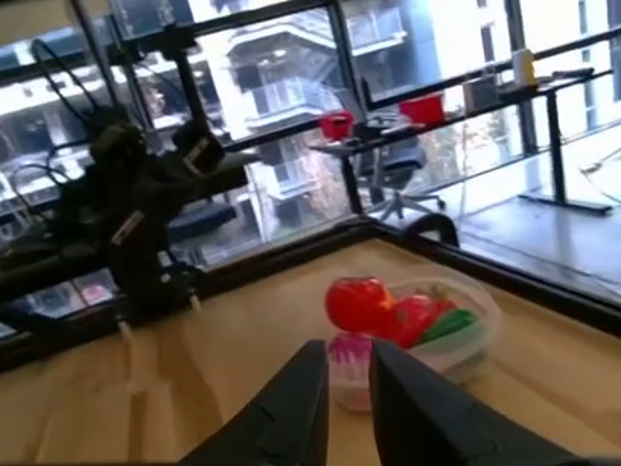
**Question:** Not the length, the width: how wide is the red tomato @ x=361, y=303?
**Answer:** 2.4 inches

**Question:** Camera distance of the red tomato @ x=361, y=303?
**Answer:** 16.9 inches

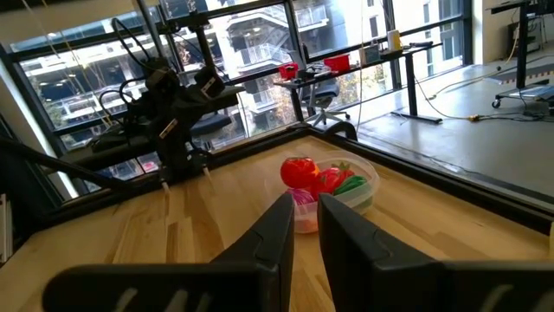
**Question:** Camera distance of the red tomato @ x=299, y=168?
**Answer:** 16.9 inches

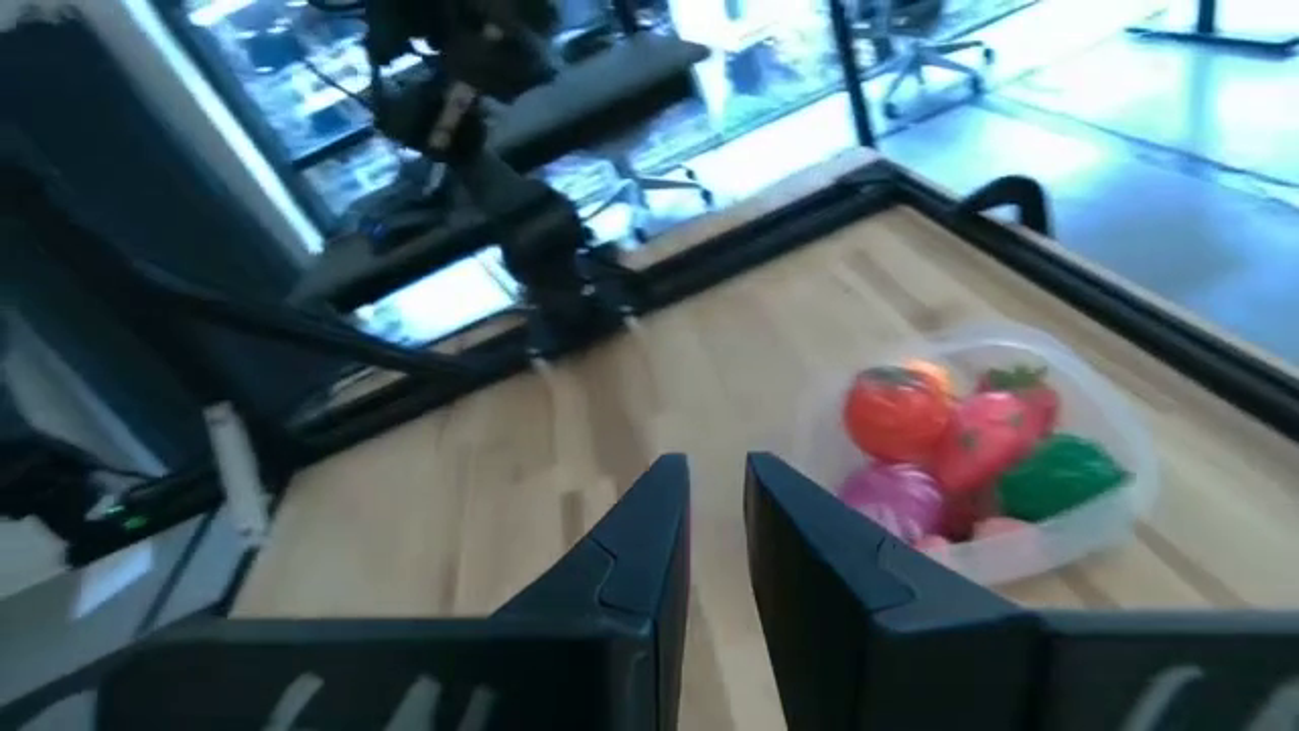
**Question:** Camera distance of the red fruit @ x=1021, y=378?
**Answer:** 15.0 inches

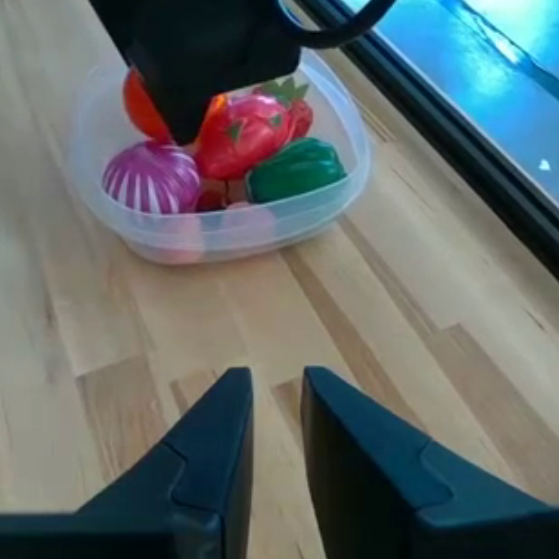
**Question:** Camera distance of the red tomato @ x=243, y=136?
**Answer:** 13.8 inches

